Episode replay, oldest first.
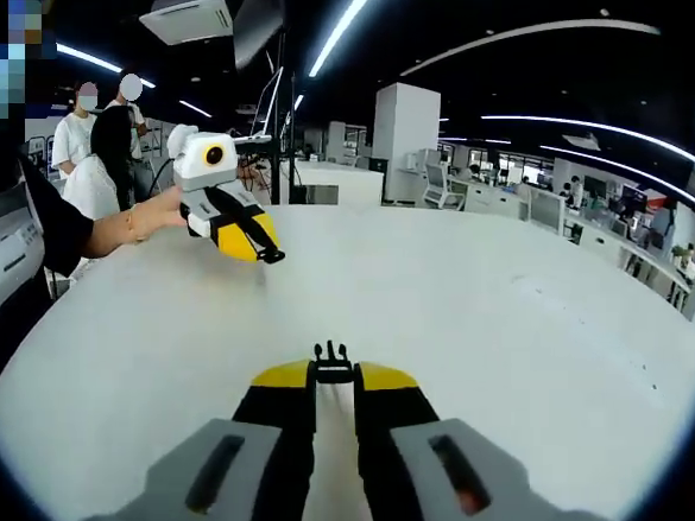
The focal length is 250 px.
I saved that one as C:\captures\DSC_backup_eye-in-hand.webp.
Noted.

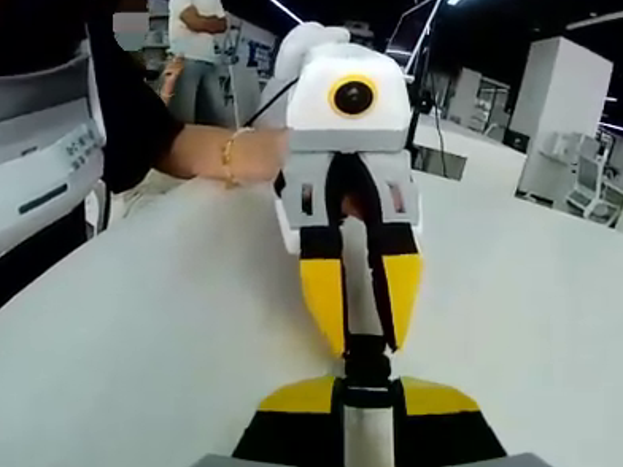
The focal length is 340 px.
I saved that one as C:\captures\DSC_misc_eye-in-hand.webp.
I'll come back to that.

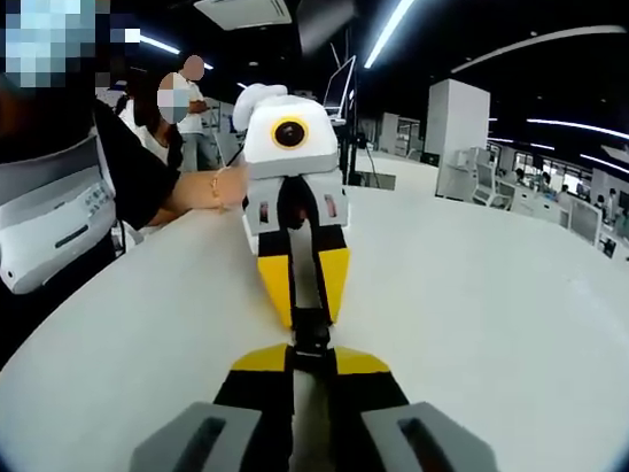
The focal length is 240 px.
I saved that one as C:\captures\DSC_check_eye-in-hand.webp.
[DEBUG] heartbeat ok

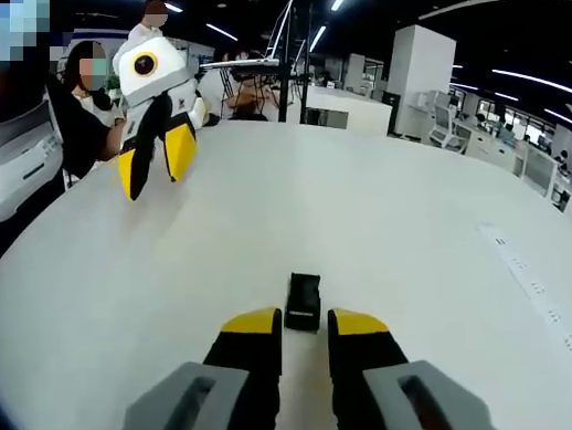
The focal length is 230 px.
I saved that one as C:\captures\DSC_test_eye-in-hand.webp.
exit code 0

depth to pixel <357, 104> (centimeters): 176.4
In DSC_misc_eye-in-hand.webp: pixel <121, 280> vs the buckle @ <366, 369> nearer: buckle @ <366, 369>
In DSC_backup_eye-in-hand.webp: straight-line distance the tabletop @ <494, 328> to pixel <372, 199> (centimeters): 199.1
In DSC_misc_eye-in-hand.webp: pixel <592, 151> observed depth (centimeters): 272.4
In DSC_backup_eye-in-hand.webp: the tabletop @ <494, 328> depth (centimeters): 20.3
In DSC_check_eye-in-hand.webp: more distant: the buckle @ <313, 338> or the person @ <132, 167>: person
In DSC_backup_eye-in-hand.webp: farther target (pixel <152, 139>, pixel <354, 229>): pixel <152, 139>
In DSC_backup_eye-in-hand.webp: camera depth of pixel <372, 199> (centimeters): 210.5
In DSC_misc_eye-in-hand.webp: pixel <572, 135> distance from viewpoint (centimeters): 305.7
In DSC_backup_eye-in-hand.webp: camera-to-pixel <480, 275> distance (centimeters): 30.9
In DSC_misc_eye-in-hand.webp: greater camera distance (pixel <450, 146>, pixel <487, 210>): pixel <450, 146>
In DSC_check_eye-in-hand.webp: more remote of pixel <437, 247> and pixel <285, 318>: pixel <437, 247>
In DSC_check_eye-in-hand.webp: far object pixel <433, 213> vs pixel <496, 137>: pixel <496, 137>
